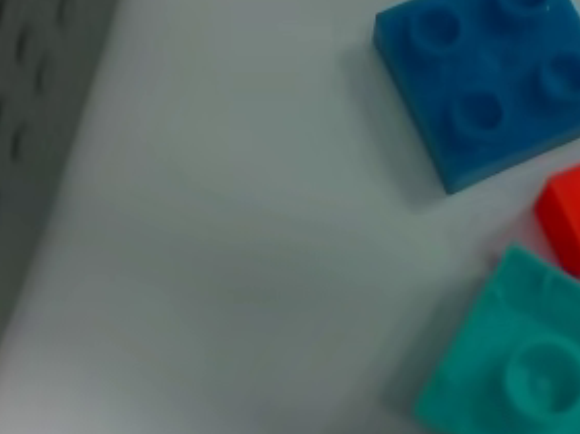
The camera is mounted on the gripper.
In camera coordinates, the spot at pixel (539, 379) has a depth of 8 inches.
The spot at pixel (17, 199) and the spot at pixel (215, 46) are 2 inches apart.
The image puts the spot at pixel (215, 46) at a depth of 8 inches.
The camera sees the spot at pixel (67, 67) at a depth of 7 inches.
Straight-line distance, the spot at pixel (459, 21) to the spot at pixel (539, 379): 2 inches.
